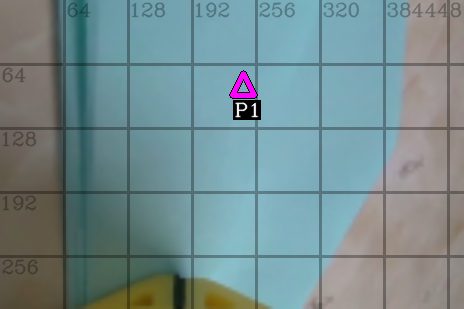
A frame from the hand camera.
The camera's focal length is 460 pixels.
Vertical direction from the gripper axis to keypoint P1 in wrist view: Up.
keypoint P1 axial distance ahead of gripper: 0.02 metres.
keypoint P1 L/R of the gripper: Right.
